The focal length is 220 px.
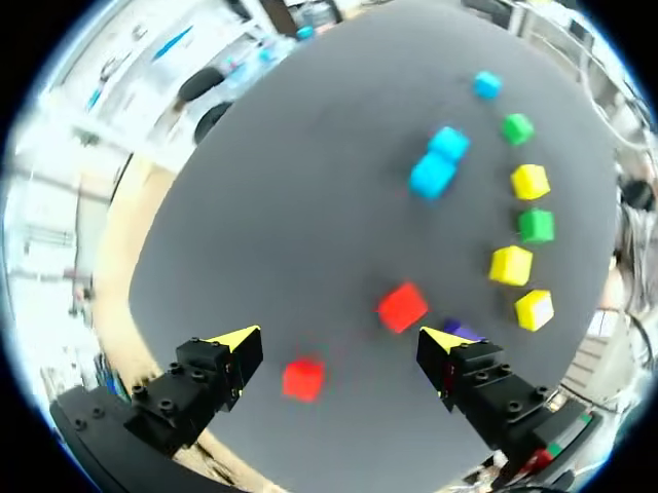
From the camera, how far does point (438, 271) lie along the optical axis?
0.638ft

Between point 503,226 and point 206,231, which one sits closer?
point 503,226

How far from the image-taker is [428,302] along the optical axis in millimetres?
193

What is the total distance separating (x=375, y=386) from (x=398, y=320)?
8.8 cm

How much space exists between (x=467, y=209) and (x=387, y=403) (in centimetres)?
22.3

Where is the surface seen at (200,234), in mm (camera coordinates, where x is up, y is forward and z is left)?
(23, 255, 191)

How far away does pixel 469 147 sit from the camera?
0.653 ft

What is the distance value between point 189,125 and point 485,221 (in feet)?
5.072

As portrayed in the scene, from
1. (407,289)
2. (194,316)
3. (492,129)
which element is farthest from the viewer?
(194,316)

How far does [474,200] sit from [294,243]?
0.652 ft

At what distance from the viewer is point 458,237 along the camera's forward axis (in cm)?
19.4

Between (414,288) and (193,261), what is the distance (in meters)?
0.282

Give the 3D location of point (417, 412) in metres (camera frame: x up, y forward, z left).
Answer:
(-0.179, 0.179, -0.087)

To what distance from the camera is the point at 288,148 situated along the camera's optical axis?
0.242 metres

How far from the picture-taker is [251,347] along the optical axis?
9.5 centimetres

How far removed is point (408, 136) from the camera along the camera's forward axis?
21.5 centimetres

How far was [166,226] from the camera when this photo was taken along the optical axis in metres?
0.276

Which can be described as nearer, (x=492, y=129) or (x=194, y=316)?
(x=492, y=129)

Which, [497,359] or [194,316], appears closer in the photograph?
[497,359]

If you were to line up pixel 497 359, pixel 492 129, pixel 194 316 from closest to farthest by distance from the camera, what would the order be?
1. pixel 497 359
2. pixel 492 129
3. pixel 194 316

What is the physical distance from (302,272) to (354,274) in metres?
0.053

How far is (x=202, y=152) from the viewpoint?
10.91 inches

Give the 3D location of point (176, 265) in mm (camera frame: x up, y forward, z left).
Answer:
(-22, 261, 248)
